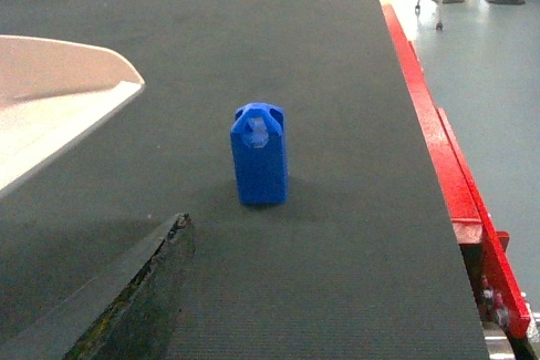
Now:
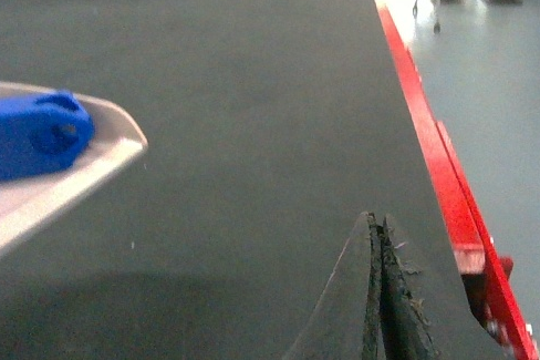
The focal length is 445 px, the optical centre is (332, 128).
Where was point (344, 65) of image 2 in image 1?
[348, 56]
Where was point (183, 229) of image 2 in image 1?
[196, 202]
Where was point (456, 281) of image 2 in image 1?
[454, 249]
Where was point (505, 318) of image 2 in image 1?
[500, 285]
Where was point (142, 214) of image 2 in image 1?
[157, 188]
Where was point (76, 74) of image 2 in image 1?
hidden
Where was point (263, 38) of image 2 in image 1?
[269, 30]
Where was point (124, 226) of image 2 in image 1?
[140, 199]
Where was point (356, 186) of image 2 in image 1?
[360, 165]
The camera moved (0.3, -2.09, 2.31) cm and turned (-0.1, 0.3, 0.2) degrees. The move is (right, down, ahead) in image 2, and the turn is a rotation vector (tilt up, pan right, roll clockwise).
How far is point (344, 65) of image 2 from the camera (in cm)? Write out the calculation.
Same point in image 1: (348, 56)
Lens distortion: small
Corrected for the turn = (348, 56) rotated by (0.1, -0.3, -0.2) degrees = (345, 55)
Shift in y = 55 - 65 = -10 px
Pixels from centre = 55 - 128 = -73 px
Depth = (focal length * move down - pixels from centre * move ahead) / shift = (445 * (-2.09) - (-73) * 2.31) / (-10) = (-930.05 - (-168.63)) / (-10) = -761.42 / (-10) = 76.1 cm
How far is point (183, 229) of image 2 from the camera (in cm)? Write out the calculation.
Same point in image 1: (196, 202)
Lens distortion: small
Corrected for the turn = (196, 202) rotated by (0.1, -0.3, -0.2) degrees = (194, 202)
Shift in y = 202 - 229 = -27 px
Pixels from centre = 202 - 128 = 74 px
Depth = (focal length * move down - pixels from centre * move ahead) / shift = (445 * (-2.09) - 74 * 2.31) / (-27) = (-930.05 - 170.94) / (-27) = -1100.99 / (-27) = 40.8 cm
